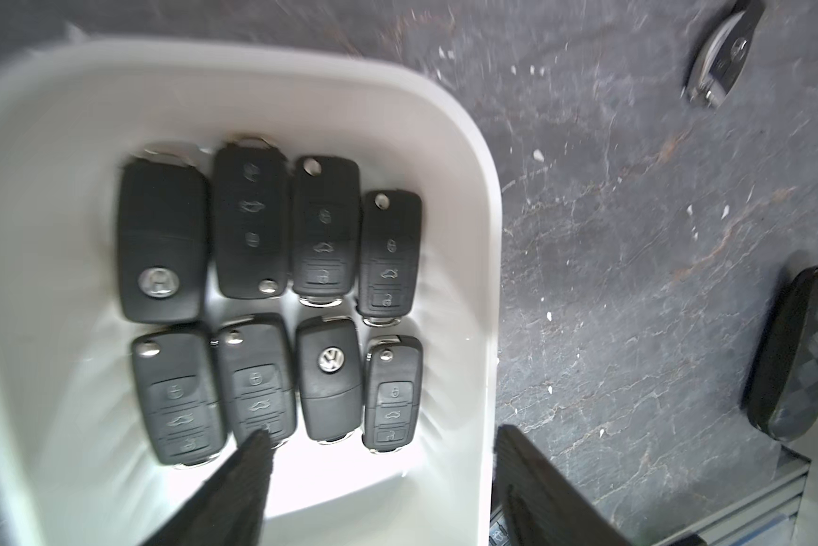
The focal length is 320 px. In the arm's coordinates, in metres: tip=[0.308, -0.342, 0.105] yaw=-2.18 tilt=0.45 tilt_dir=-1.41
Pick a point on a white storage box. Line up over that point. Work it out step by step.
White storage box: pixel (47, 126)
Where the gripper would land: (338, 355)
Gap right in the image: about -0.087 m
Gap up in the image: about 0.088 m
Image right, in the arm's axes = (cos(yaw), sin(yaw)) = (cos(-2.18), sin(-2.18)) = (-0.572, -0.820)
Image up, in the arm's axes = (-sin(yaw), cos(yaw)) = (0.820, -0.572)
Move = gap right * image right + gap up * image up = -0.087 * (-0.572, -0.820) + 0.088 * (0.820, -0.572) = (0.122, 0.021) m
Target = tip + move = (0.308, -0.342) + (0.122, 0.021) = (0.430, -0.321) m
Length of the move = sqrt(0.122^2 + 0.021^2) = 0.124 m
Lined up already (within 0.02 m)? 0.124 >= 0.02, so no
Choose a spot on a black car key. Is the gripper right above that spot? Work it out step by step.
Black car key: pixel (172, 362)
Where the gripper would land: (338, 355)
Gap right in the image: about -0.073 m
Gap up in the image: about 0.007 m (measured in the arm's xy plane; from this camera angle, the point appears below the landing spot)
Image right, in the arm's axes = (cos(yaw), sin(yaw)) = (cos(-2.18), sin(-2.18)) = (-0.572, -0.820)
Image up, in the arm's axes = (-sin(yaw), cos(yaw)) = (0.820, -0.572)
Move = gap right * image right + gap up * image up = -0.073 * (-0.572, -0.820) + 0.007 * (0.820, -0.572) = (0.047, 0.056) m
Target = tip + move = (0.308, -0.342) + (0.047, 0.056) = (0.355, -0.286) m
Length of the move = sqrt(0.047^2 + 0.056^2) = 0.073 m
Lined up (within 0.02 m)? 0.073 >= 0.02, so no
